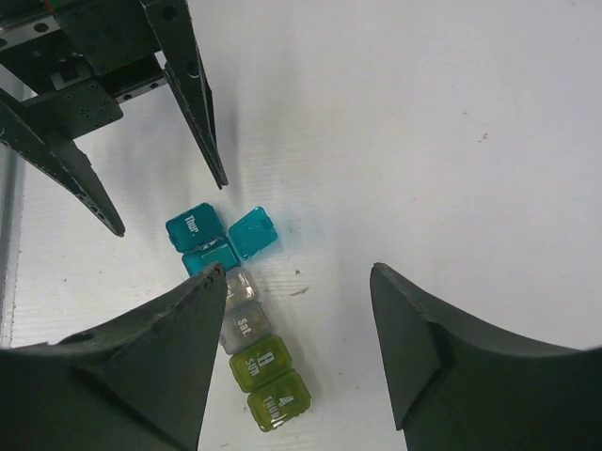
<question>What's the z-distance of point (261, 118) from the camera? Roughly is fine.</question>
<answer>13in.</answer>
<question>Tell me how far into the scene point (185, 253) sits, measured from the camera. Roughly is fine.</question>
<answer>11in.</answer>
<question>Could you figure out which of point (158, 392) and point (336, 174) is farther away?</question>
<answer>Point (336, 174).</answer>
